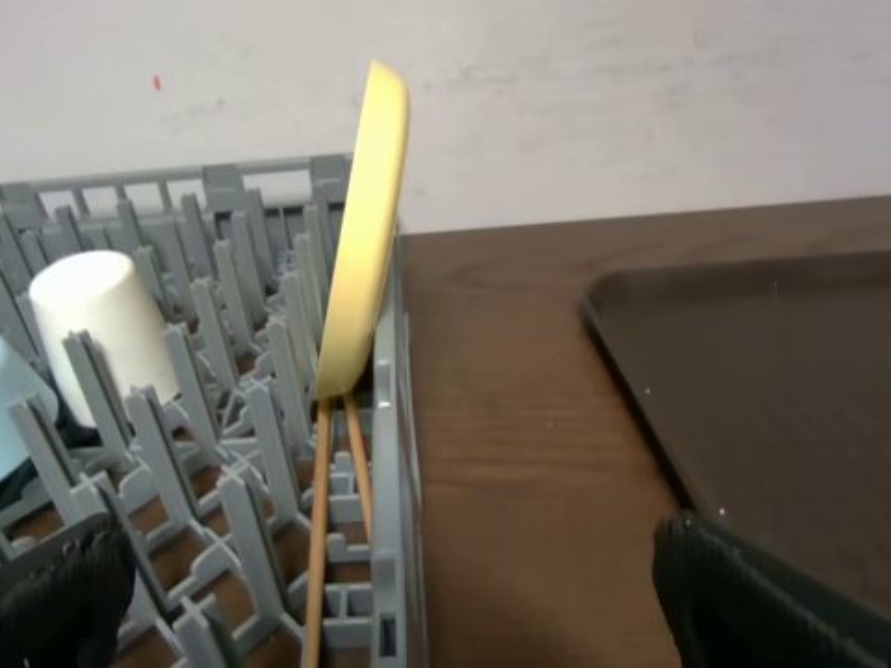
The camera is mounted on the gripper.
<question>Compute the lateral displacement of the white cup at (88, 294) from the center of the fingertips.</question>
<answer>Left by 159 mm</answer>
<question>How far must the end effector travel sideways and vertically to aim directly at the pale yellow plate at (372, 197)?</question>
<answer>Left by 5 mm, then up by 13 mm</answer>
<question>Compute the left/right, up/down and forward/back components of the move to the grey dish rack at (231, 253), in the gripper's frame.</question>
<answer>Left by 103 mm, then down by 56 mm, then forward by 313 mm</answer>
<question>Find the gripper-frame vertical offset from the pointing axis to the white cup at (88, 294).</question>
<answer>Down by 49 mm</answer>
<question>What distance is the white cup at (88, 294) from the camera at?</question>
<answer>Approximately 320 mm</answer>
